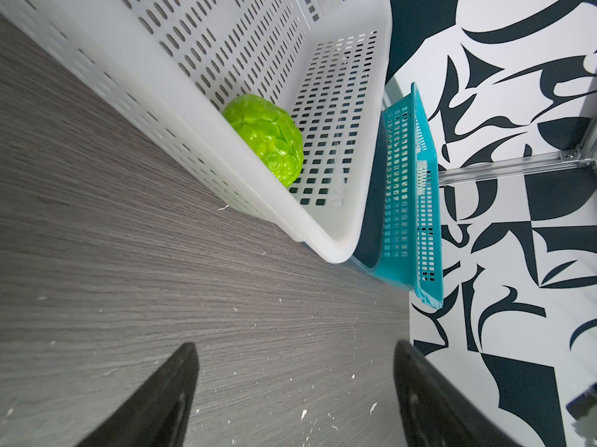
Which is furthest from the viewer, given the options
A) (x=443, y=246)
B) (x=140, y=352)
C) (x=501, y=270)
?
(x=443, y=246)

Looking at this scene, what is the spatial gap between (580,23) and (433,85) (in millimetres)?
208

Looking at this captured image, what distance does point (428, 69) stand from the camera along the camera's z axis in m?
0.496

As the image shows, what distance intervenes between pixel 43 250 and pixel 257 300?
159mm

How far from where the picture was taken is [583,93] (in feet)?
1.682

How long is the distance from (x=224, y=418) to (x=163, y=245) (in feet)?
0.465

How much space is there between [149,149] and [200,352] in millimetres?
143

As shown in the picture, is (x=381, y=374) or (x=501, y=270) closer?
(x=381, y=374)

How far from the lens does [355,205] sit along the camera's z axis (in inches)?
7.56

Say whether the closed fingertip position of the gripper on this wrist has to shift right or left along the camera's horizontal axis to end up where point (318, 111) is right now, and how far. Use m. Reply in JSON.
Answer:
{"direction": "right", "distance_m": 0.024}

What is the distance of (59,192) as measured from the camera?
0.416 feet

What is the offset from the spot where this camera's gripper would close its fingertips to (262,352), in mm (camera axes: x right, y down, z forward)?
(-32, 69, 146)

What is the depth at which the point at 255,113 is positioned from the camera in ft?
0.549

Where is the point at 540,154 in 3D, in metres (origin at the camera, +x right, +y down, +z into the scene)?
(0.658, -0.178, 0.696)

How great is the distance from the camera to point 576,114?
0.563 metres

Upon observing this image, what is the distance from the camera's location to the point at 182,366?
84mm

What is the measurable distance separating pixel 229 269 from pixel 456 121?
2.166ft

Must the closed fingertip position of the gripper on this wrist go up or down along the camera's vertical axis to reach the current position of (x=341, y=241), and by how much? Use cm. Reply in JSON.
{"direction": "up", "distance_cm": 3.6}

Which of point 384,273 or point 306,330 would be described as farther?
point 384,273

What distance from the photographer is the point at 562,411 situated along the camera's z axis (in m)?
0.570

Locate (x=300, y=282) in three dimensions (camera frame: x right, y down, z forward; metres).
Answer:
(0.003, 0.065, 0.302)

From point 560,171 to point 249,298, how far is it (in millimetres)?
889

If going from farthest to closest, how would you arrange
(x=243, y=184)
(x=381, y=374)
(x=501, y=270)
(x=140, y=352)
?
(x=501, y=270) → (x=381, y=374) → (x=140, y=352) → (x=243, y=184)

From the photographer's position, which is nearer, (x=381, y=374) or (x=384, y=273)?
(x=384, y=273)

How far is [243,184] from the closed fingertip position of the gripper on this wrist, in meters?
0.064

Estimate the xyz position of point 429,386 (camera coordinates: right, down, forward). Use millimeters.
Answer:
(37, 44, 74)

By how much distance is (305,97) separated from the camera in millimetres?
283
